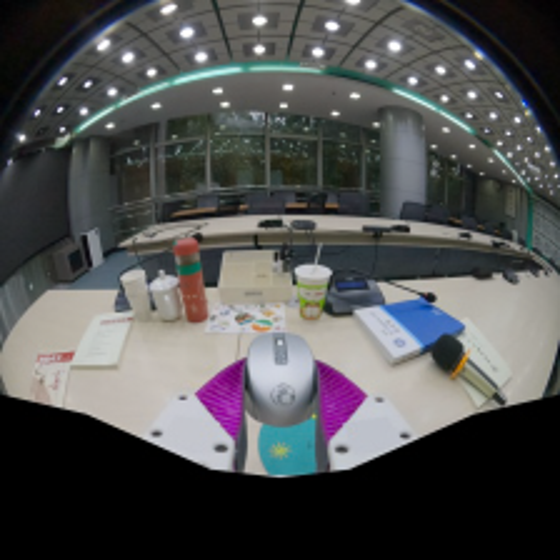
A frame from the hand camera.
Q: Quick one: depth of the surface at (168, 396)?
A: Roughly 0.331 meters
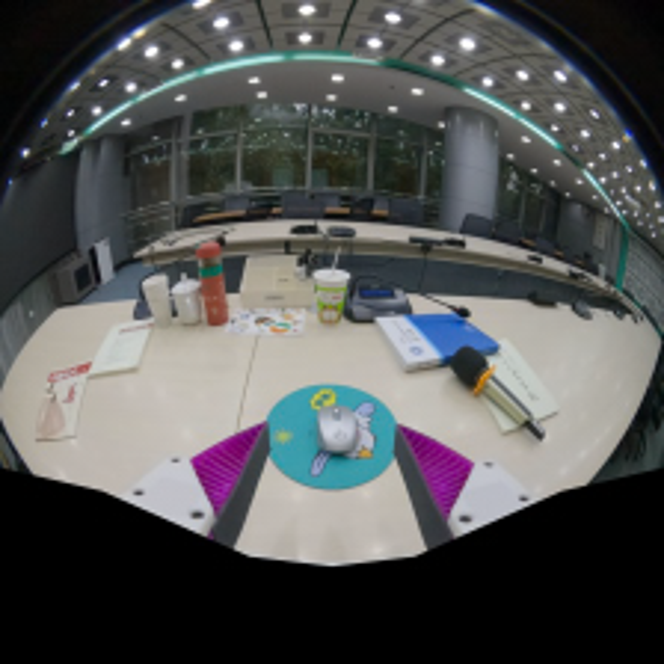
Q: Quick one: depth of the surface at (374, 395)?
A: Roughly 0.476 meters
